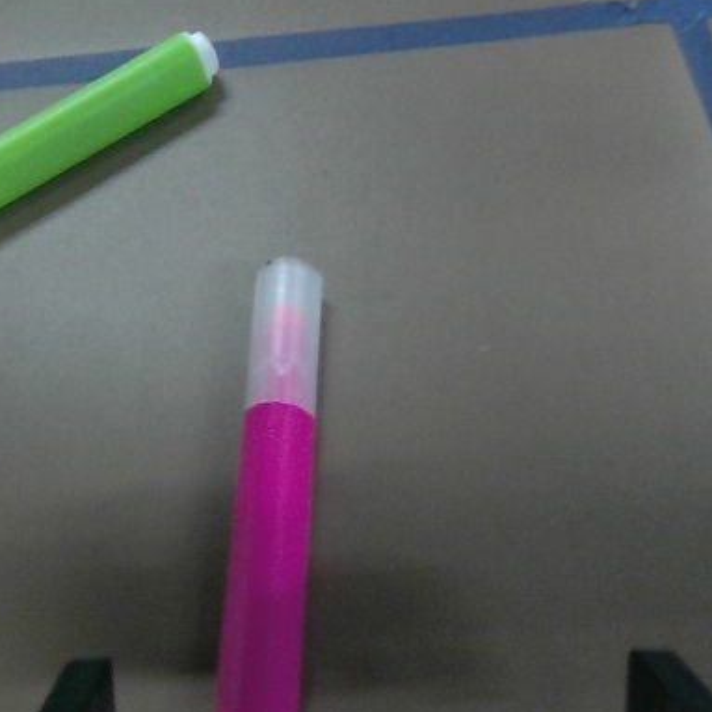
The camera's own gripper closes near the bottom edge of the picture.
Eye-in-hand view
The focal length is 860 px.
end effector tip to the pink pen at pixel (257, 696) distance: 2.0 centimetres
